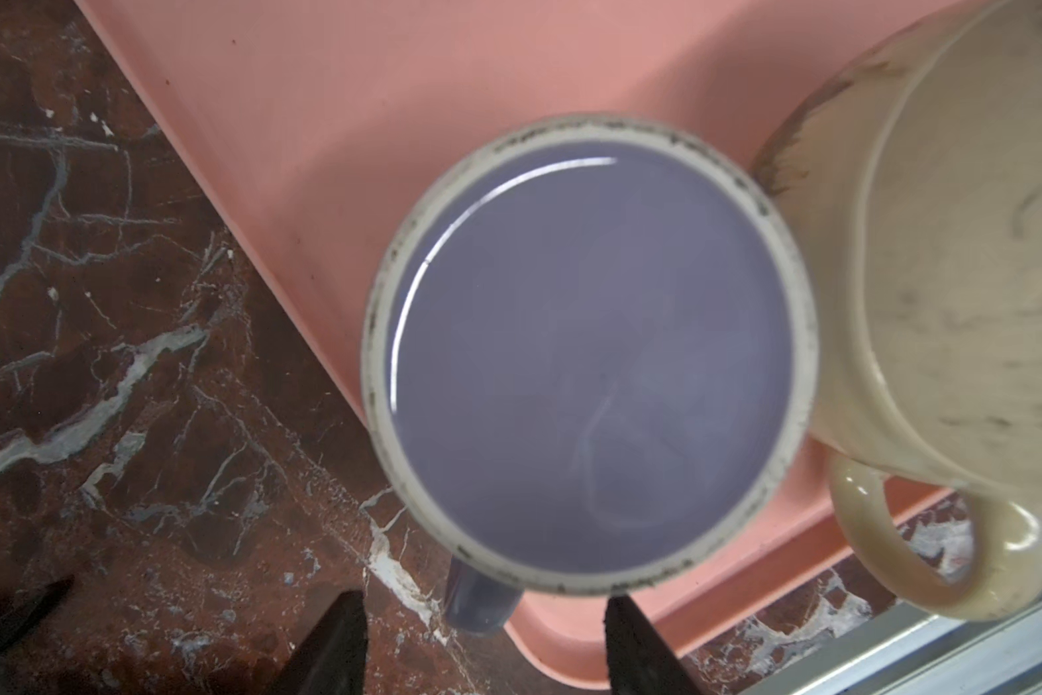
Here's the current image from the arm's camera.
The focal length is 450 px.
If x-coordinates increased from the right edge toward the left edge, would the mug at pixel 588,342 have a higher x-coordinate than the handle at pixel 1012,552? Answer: Yes.
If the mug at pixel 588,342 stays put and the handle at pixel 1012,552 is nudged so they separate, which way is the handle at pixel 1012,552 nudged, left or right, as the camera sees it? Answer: Right.
